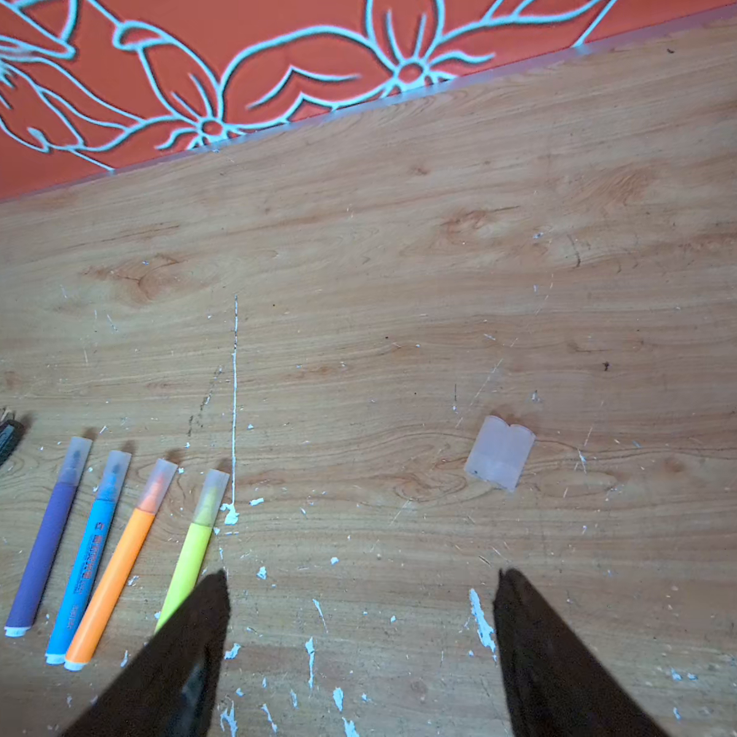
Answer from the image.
(1) If this photo were flipped top-to-bottom, on which side of centre would the translucent pen cap seen at (164, 469) be: left or right?
Solution: left
(2) If a perception system reported the translucent pen cap seen at (164, 469)'s side relative to the gripper in the camera view without error, which side would it report, right or left?
Solution: left
